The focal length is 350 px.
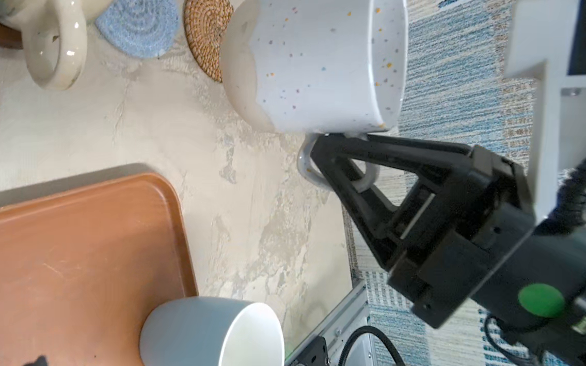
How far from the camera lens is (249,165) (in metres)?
0.449

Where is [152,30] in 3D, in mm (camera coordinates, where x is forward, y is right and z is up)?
(320, -139, 140)

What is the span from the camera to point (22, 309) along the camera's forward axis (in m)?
0.202

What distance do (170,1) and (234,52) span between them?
19.4cm

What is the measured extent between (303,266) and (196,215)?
23.8 centimetres

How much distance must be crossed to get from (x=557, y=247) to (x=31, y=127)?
31.3 centimetres

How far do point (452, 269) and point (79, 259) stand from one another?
24.3 cm

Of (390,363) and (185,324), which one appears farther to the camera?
(390,363)

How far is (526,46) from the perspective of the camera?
0.173 meters

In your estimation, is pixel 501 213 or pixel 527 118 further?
pixel 527 118

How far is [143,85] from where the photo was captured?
31.3cm

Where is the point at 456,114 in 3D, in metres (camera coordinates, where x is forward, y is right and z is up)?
(0.644, 0.254, 0.104)

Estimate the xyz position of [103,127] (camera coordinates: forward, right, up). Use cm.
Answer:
(27.2, -16.4, 4.5)

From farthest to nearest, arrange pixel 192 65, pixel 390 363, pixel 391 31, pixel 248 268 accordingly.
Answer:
1. pixel 390 363
2. pixel 248 268
3. pixel 192 65
4. pixel 391 31

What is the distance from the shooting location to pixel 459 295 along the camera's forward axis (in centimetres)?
17.4

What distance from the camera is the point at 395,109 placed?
23.9 centimetres

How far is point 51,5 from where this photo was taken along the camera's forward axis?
16.9cm

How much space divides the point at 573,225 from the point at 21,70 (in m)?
0.333

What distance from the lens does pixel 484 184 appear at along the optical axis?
0.588 ft

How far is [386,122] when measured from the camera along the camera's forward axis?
229 millimetres

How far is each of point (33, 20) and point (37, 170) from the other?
0.327 feet

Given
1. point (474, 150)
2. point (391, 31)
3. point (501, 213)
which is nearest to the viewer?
point (501, 213)

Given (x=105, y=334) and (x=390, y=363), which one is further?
(x=390, y=363)
